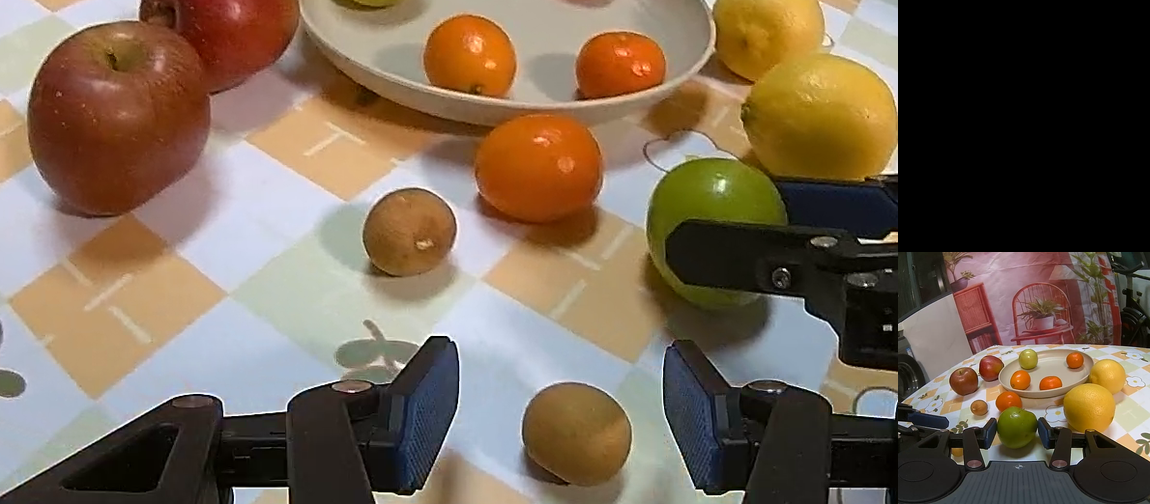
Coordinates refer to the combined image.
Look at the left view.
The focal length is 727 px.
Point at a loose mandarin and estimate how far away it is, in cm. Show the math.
Position in the image: (539, 167)
Endpoints: (473, 170), (603, 170)
Size in the image = 603 − 473 = 130 px
Physical size ≈ 4.4 cm
Depth = focal length × physical size / size in the image = 727 × 4.4 / 130 = 24.6 cm
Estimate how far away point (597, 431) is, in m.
0.172
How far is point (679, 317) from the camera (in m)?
0.233
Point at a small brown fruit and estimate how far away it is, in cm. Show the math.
Position in the image: (578, 432)
Endpoints: (521, 434), (632, 434)
Size in the image = 632 − 521 = 111 px
Physical size ≈ 2.8 cm
Depth = focal length × physical size / size in the image = 727 × 2.8 / 111 = 18.3 cm
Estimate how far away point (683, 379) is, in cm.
12.9
